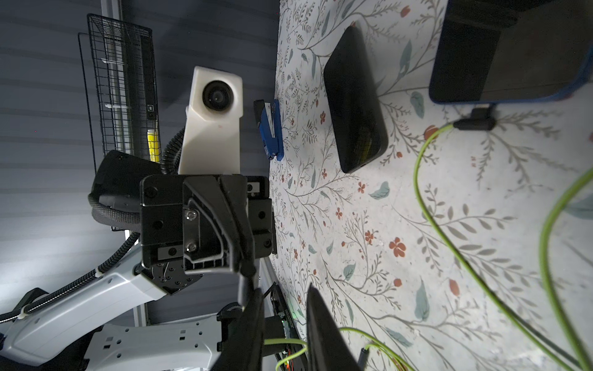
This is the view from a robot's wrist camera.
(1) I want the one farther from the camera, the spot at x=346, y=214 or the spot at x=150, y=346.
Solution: The spot at x=150, y=346
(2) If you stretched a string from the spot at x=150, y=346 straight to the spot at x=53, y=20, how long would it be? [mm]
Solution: 641 mm
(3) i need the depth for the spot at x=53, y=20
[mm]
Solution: 442 mm
